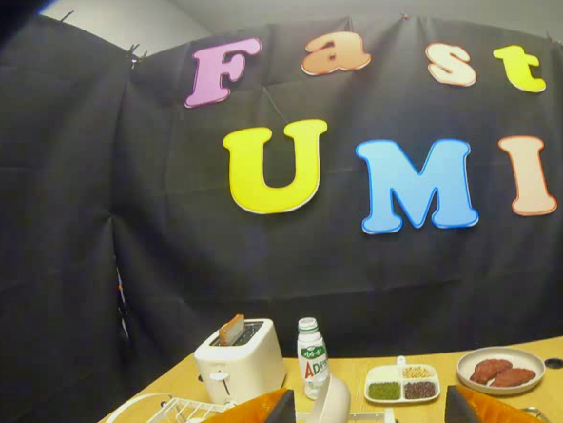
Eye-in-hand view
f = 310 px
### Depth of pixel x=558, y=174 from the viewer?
about 28.7 in

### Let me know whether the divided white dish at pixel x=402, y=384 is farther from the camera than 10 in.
yes

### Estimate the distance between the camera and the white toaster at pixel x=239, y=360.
about 18.5 in

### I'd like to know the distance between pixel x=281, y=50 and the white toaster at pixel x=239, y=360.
about 42.9 in

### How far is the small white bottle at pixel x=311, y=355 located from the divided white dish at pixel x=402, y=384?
about 7.4 in

